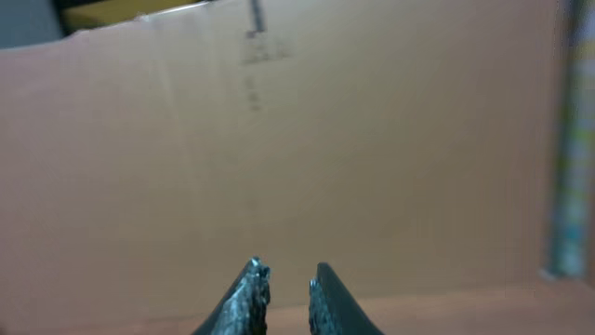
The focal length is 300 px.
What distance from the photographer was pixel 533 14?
0.58m

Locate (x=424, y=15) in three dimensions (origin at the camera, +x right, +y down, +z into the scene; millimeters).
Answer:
(257, -299, 595)

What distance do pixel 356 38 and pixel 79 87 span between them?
2.079 feet

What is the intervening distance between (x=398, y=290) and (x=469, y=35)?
1.978ft

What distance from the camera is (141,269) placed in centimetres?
80.6

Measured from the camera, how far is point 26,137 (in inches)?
28.94

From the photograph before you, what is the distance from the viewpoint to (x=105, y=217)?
2.541 feet

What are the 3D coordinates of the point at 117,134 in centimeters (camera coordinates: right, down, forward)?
(-42.2, -7.6, 71.4)

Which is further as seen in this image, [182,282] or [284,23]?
[182,282]

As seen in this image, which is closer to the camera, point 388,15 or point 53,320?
point 388,15

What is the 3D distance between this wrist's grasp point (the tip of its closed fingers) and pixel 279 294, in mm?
760

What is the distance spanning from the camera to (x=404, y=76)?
24.70 inches

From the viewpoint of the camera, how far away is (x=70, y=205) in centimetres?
77.5

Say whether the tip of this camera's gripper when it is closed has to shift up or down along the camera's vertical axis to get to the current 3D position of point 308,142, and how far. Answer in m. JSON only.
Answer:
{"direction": "up", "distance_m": 0.087}

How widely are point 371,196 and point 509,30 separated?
17.07 inches

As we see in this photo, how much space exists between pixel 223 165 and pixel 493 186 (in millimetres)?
616

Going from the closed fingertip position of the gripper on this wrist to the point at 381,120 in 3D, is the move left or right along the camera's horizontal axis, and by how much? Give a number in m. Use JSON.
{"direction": "right", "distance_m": 0.189}

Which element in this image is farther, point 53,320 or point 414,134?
point 53,320

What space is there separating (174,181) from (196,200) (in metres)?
0.07

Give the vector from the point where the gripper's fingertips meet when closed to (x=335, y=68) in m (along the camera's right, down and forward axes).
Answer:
(0.085, -0.241, 0.540)

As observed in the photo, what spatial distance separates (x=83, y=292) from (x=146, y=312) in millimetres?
188

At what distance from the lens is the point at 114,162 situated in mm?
733

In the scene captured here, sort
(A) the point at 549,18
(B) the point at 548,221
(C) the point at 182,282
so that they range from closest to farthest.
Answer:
1. (A) the point at 549,18
2. (B) the point at 548,221
3. (C) the point at 182,282

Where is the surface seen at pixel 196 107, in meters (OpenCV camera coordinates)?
(-0.222, -0.133, 0.681)

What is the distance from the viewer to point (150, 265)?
80.1 centimetres

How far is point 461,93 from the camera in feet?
2.06

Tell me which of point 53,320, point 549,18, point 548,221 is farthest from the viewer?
point 53,320
